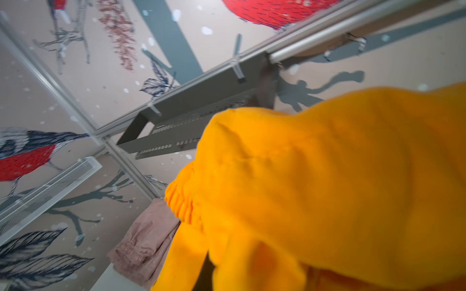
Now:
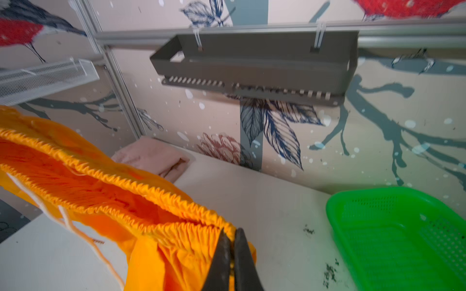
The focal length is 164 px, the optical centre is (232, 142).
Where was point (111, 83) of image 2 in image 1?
[117, 163]
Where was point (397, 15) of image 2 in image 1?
[302, 17]
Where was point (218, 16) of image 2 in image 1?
[166, 83]
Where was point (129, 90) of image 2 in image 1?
[133, 163]
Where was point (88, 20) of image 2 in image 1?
[87, 124]
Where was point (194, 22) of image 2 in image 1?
[153, 95]
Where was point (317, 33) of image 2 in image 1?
[233, 67]
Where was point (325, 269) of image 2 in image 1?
out of view
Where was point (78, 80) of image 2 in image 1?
[87, 174]
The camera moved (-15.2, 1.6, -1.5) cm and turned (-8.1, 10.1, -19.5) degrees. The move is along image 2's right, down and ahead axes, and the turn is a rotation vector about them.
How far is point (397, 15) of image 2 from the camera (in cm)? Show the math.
In image 1: (302, 17)
Lens distortion: small, but non-square pixels can throw off triangulation
Depth ≈ 28.6 cm
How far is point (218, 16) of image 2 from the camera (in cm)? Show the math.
In image 1: (166, 83)
Lens distortion: small, but non-square pixels can throw off triangulation
Depth ≈ 41.8 cm
